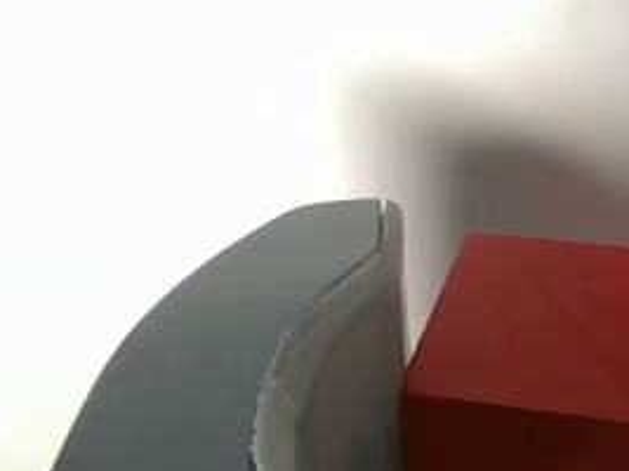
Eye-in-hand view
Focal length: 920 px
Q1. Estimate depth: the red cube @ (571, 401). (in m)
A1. roughly 0.107 m

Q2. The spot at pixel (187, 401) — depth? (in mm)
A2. roughly 85 mm

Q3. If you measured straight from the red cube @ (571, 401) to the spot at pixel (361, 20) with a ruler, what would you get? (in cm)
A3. roughly 9.2 cm

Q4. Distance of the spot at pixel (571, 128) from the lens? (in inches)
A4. roughly 6.7 in

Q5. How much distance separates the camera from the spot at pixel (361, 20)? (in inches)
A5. roughly 6.8 in

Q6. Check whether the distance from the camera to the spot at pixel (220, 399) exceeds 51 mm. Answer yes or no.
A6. yes

